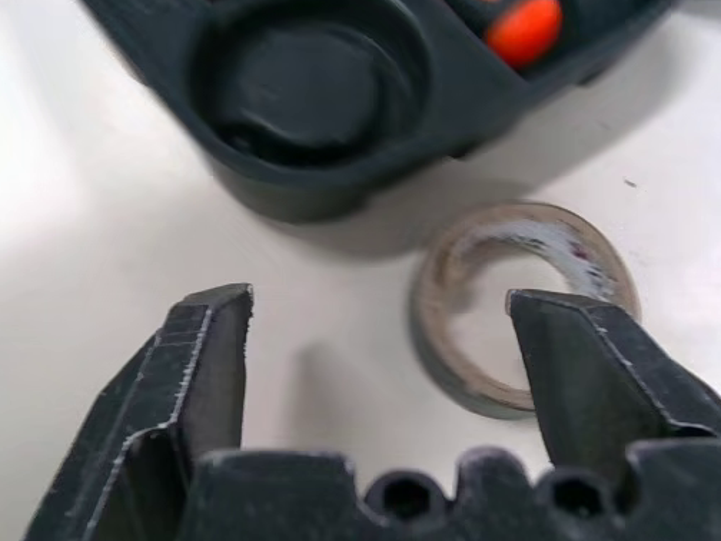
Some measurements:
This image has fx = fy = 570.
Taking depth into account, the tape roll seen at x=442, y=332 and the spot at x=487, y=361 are 0.5 in apart.
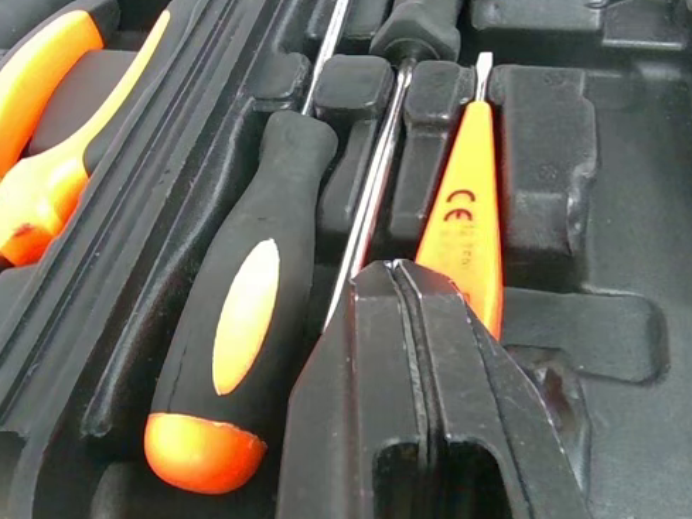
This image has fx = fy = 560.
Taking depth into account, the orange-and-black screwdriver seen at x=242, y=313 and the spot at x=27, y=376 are 1.6 in apart.
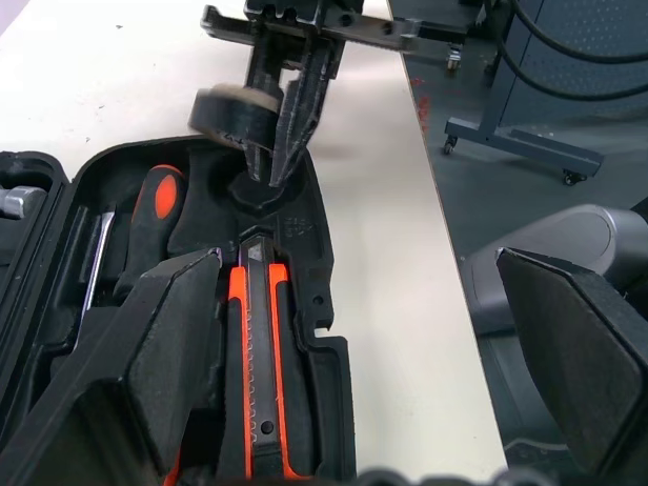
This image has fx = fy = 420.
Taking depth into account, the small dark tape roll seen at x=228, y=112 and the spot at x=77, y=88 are 8.3 in apart.
